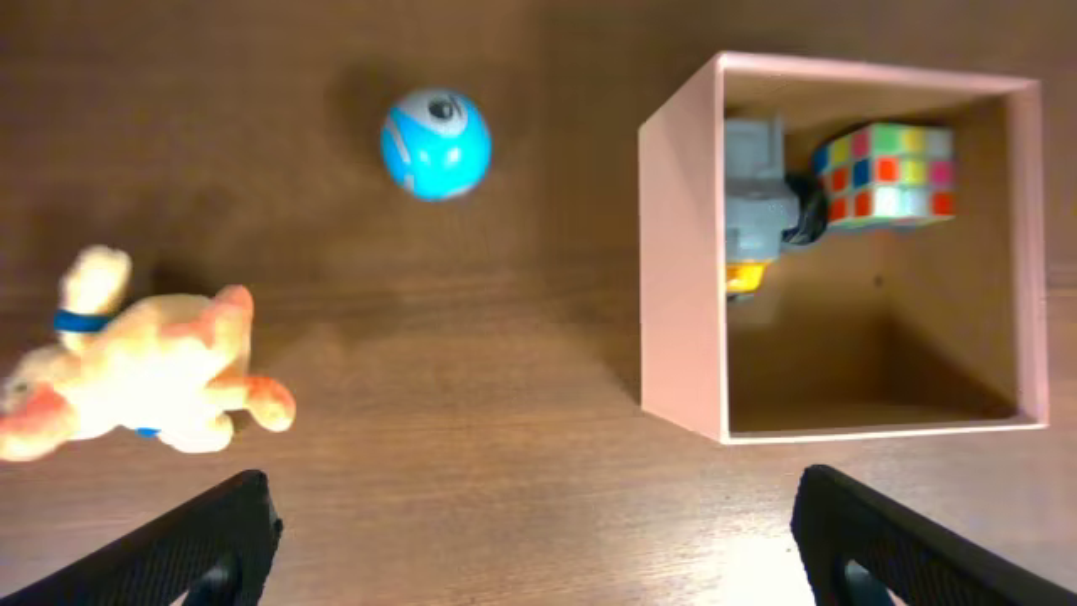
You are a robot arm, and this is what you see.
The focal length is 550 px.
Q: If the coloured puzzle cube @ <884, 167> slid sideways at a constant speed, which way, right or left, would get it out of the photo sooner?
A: right
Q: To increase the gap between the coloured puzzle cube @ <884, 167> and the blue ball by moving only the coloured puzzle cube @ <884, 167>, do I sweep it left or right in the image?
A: right
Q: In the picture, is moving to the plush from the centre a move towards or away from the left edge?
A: towards
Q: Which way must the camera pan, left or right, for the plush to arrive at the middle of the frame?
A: left
